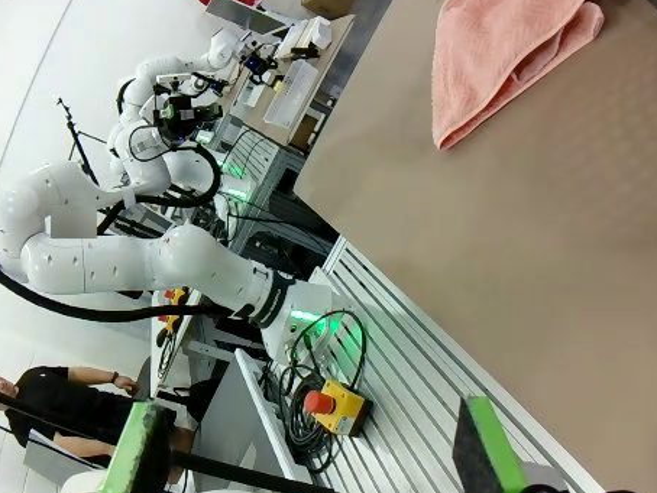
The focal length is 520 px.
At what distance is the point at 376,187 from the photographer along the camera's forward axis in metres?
0.87

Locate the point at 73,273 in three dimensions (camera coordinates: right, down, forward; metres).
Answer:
(-0.466, 0.047, 0.877)

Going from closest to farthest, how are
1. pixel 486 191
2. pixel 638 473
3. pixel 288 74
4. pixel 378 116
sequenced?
pixel 638 473, pixel 486 191, pixel 378 116, pixel 288 74

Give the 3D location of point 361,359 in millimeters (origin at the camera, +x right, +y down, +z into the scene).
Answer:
(61, 208, 951)

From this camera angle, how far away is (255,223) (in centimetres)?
217.9

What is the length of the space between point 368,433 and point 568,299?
50.7cm

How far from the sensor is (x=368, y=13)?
387.2 cm

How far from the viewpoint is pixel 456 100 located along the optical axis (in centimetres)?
71.1

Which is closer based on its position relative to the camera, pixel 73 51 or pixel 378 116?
pixel 378 116

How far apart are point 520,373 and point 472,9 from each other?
0.54 meters

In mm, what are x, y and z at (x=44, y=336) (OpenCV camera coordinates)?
(-2453, 762, 4011)

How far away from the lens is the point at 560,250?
48.0 cm

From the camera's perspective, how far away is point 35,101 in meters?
3.98

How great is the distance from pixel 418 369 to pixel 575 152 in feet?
1.44

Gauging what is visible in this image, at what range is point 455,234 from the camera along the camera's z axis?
2.098 feet

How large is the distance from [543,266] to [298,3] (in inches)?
174.16

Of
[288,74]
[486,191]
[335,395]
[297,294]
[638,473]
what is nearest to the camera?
[638,473]

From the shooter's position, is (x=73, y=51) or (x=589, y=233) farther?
(x=73, y=51)

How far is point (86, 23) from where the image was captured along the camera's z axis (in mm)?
3847

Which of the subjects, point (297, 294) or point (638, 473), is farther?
point (297, 294)

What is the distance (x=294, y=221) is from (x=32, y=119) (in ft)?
10.46

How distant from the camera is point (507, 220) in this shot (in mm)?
566

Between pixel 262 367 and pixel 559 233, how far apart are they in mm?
969
